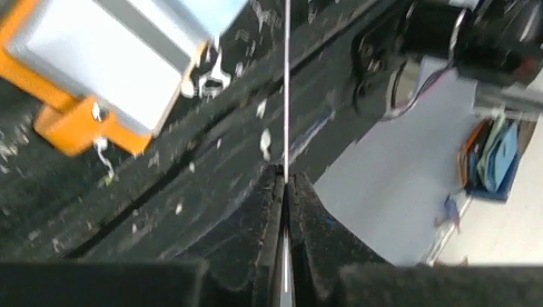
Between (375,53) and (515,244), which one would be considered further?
(515,244)

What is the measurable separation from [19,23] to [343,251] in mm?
191

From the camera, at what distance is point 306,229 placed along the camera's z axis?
0.095 m

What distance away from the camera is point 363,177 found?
548mm

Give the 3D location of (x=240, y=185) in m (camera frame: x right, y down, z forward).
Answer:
(-0.023, 0.024, 0.383)

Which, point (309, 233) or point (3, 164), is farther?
point (3, 164)

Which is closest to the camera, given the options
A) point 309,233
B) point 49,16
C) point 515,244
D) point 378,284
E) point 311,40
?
point 378,284

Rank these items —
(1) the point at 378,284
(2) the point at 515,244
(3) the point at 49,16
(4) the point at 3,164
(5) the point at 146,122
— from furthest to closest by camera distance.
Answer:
(2) the point at 515,244, (5) the point at 146,122, (4) the point at 3,164, (3) the point at 49,16, (1) the point at 378,284

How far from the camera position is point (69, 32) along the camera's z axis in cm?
22.2

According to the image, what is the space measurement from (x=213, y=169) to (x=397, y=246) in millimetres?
451

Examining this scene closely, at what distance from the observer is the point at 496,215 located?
9.216 ft

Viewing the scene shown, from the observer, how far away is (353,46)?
441mm

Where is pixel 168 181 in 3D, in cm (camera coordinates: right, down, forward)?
(-6.8, 1.8, 32.5)

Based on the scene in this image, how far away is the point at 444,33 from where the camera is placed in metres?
0.451

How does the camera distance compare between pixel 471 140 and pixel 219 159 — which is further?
pixel 471 140

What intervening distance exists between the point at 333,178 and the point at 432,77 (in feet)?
0.730

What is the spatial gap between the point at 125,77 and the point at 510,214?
2959 mm

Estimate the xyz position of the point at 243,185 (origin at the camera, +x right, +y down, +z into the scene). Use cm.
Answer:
(-2.2, 2.5, 38.7)

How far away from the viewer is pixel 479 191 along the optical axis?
32.87 inches

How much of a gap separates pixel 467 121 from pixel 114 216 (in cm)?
65.5

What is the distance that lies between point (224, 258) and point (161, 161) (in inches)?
9.48

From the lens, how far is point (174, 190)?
331 millimetres

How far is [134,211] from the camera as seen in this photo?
311 mm
